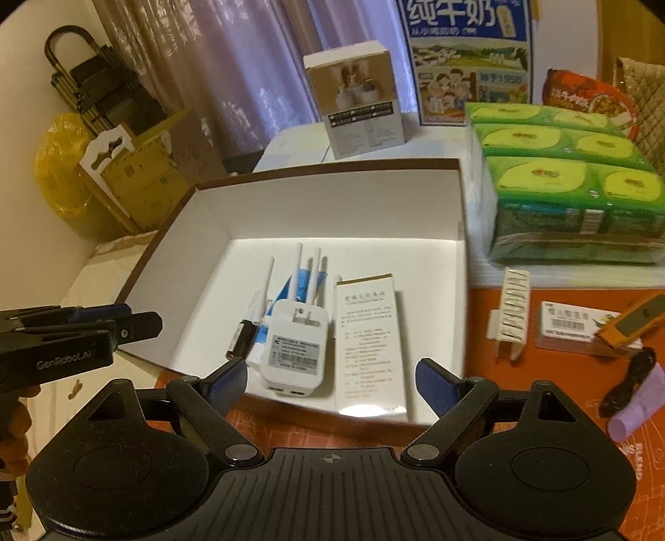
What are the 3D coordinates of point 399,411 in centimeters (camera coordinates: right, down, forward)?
(5.4, 10.0, 23.4)

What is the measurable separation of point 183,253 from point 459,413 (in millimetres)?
398

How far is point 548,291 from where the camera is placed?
28.8 centimetres

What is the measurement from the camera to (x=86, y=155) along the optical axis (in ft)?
3.051

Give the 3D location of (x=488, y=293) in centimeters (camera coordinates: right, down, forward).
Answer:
(17.1, 0.6, 31.1)

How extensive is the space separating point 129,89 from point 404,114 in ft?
5.544

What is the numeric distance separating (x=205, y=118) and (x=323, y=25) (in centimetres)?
86.9

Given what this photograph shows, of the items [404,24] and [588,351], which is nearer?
[588,351]

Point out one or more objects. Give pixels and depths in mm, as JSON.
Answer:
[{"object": "white antenna repeater", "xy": [296, 348], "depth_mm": 285}, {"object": "tall printed carton", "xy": [370, 350], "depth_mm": 271}, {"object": "white comb-like holder", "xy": [512, 310], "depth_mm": 249}, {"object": "small labelled box", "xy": [570, 325], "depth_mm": 234}]

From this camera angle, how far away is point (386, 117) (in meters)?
0.467

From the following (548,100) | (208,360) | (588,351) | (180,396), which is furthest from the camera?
(548,100)

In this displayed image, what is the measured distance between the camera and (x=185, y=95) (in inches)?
53.70

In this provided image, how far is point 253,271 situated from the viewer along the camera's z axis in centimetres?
42.1

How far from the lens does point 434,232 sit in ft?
1.173

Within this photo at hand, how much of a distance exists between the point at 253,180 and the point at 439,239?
240 millimetres

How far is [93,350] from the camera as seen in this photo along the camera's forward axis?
0.128m

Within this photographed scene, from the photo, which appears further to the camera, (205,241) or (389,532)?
(205,241)

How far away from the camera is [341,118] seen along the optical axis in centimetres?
46.5
